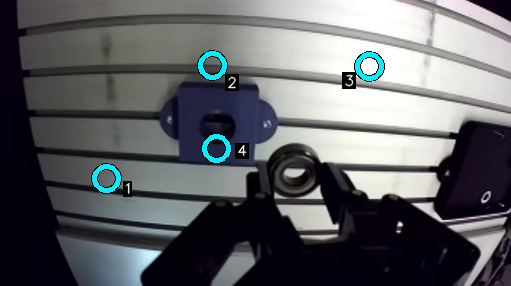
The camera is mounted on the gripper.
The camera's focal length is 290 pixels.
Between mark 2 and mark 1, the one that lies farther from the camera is mark 1.
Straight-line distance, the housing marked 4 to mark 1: one hundred fifty-one millimetres.
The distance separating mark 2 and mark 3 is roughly one hundred sixty-two millimetres.
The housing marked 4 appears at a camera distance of two hundred eighty-three millimetres.
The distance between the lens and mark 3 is two hundred seventy-six millimetres.
